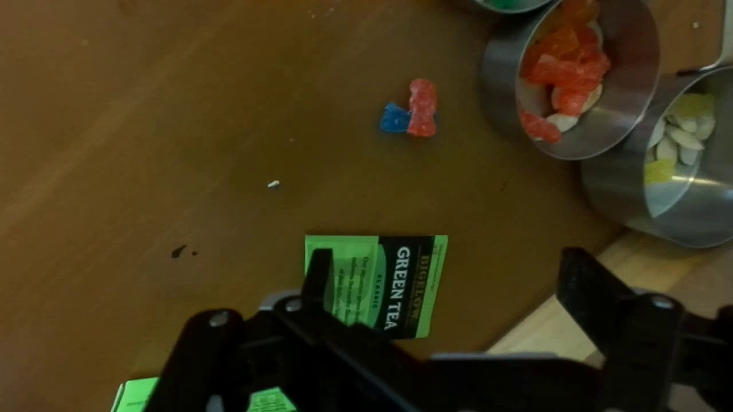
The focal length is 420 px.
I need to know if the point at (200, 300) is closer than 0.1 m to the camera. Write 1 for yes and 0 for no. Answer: 0
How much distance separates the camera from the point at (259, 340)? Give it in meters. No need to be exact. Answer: 0.11 m
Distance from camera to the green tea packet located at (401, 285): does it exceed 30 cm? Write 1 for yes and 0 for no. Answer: 0
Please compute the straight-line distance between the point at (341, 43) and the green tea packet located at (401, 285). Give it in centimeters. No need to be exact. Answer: 13 cm
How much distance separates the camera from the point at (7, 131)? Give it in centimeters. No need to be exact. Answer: 16 cm
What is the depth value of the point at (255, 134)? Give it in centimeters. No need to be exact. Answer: 18 cm
